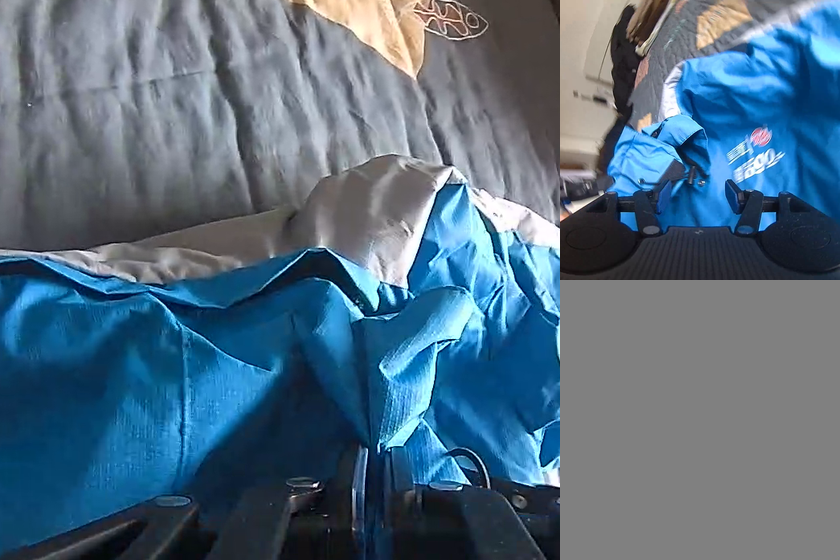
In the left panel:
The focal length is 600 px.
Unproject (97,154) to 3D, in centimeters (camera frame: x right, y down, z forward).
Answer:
(-10.3, -7.0, 32.0)

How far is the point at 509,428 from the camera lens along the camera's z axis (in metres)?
0.37

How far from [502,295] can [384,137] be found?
0.483ft

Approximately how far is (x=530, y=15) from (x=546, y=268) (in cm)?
35.2

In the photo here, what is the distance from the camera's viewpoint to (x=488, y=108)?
50.5 centimetres

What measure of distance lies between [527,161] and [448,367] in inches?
9.90

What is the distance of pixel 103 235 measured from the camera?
1.022ft

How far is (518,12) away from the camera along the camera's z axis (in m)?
0.58

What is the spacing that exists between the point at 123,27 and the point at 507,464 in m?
0.38

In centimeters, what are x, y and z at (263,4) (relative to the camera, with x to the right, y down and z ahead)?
(-1.8, -20.1, 40.6)

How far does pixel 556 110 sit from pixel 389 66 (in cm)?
22.8

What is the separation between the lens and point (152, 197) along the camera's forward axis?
1.086ft

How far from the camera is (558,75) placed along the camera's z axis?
1.931 ft

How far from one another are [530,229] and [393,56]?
0.607 ft

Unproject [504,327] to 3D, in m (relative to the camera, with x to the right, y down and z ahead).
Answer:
(0.149, 0.031, 0.377)

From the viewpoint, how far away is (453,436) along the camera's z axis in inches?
14.28

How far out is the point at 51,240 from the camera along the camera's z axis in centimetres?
29.7

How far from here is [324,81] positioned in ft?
1.37
